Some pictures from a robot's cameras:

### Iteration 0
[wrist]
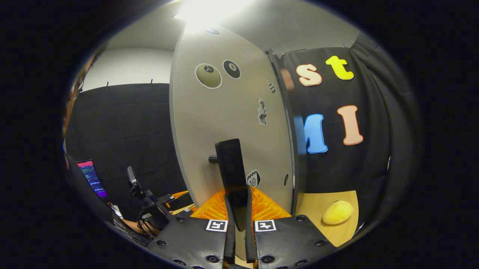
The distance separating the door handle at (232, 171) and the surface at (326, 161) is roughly seventy-nine centimetres.
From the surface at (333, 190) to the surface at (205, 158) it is ninety-five centimetres.

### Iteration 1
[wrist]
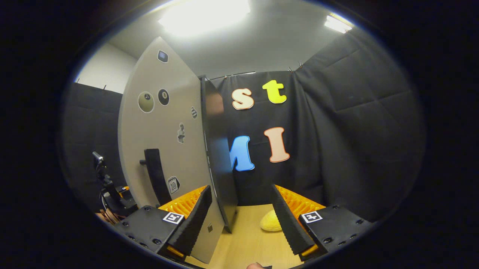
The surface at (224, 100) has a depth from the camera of ninety-eight centimetres.
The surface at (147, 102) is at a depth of seventeen centimetres.
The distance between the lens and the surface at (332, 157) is sixty-one centimetres.
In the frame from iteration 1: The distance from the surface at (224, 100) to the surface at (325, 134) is eighty-five centimetres.
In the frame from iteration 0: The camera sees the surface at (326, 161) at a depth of sixty-three centimetres.
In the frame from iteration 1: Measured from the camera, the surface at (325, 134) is sixty-seven centimetres away.
